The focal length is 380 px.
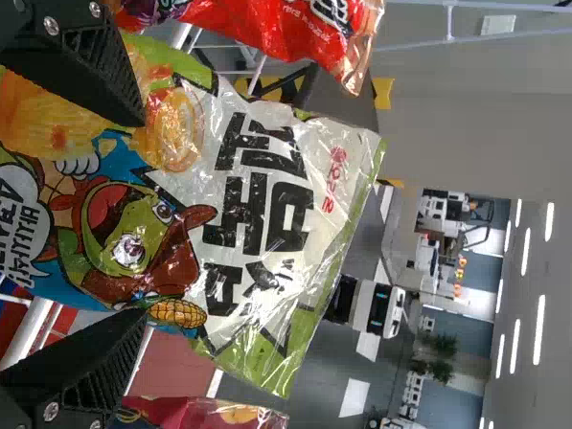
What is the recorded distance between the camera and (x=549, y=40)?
133.1cm

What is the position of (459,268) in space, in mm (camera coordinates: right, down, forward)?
(3117, 977, 6693)

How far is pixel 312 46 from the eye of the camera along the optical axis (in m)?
0.263

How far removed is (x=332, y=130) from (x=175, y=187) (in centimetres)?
10.1

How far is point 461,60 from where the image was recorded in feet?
4.821

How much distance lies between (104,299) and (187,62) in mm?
129

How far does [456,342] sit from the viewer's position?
6.378m

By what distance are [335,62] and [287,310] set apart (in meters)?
0.176

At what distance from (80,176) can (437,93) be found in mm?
1613

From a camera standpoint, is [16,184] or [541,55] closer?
[16,184]

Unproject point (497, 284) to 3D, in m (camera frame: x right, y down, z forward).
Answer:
(3.650, 1.219, 6.384)

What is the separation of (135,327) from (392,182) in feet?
7.130

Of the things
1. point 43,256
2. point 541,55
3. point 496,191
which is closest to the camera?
point 43,256

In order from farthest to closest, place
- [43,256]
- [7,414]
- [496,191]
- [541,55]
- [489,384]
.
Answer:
[489,384] → [496,191] → [541,55] → [43,256] → [7,414]

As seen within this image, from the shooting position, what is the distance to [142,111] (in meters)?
0.157

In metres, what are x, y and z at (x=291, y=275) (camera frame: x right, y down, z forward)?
(0.003, 0.033, 0.202)

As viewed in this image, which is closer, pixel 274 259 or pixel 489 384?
pixel 274 259

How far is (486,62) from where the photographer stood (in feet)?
4.699

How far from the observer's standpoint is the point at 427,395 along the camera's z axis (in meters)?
6.253

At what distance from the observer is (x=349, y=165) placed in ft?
0.747

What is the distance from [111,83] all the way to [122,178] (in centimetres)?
6.0

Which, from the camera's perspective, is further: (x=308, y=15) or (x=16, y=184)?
(x=308, y=15)

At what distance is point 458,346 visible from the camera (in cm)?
633.5
